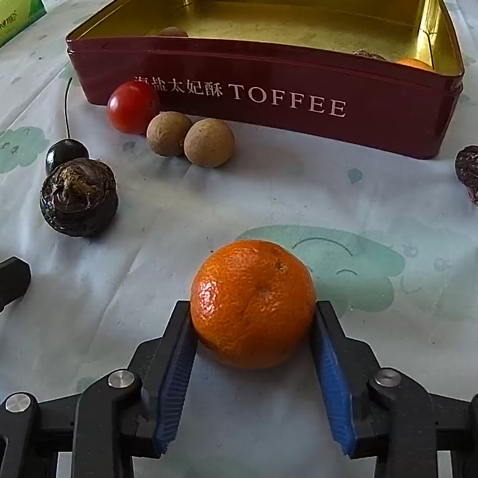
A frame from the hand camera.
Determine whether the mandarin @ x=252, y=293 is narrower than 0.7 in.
no

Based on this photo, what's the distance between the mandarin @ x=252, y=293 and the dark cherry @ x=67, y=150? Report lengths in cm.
Around 12.7 cm, point to point.

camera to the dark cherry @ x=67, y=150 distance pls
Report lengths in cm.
16.3 cm from the camera.

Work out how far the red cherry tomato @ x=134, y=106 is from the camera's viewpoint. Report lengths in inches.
The camera is 7.0 in from the red cherry tomato @ x=134, y=106.

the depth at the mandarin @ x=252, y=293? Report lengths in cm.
10.2 cm.

